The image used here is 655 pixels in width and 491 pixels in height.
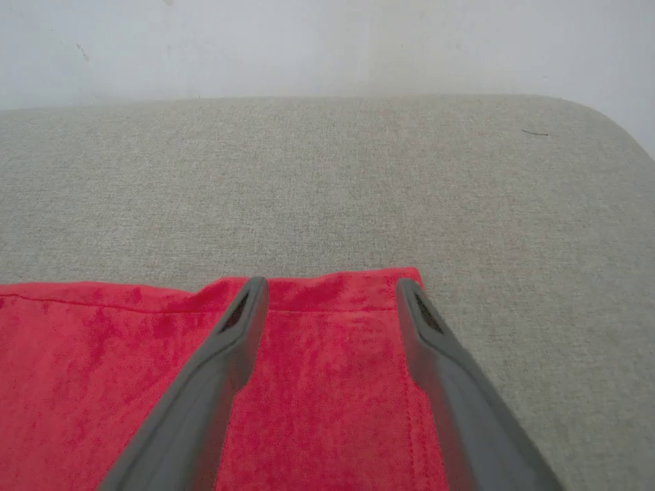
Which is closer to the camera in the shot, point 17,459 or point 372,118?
point 17,459

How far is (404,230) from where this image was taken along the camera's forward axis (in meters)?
0.199

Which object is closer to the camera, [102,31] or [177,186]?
[177,186]

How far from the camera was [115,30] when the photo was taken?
0.377 meters

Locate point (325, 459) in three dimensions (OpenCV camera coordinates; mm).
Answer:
(-1, 81, 126)

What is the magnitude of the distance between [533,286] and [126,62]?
49.2cm

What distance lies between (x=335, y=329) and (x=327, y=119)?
18.7 cm

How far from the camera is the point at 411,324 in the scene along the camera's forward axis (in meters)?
0.087

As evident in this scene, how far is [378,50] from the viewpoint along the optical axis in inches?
15.44

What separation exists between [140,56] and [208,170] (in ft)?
0.940

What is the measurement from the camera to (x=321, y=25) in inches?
14.63

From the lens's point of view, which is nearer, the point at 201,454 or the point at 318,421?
the point at 201,454

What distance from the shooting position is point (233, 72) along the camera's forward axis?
417 mm

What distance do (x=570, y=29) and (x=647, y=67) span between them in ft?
0.415

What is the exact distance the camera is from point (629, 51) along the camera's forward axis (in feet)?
1.237

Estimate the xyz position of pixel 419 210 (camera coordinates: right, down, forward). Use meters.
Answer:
(0.057, -0.022, 0.209)

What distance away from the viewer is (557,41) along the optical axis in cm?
37.5
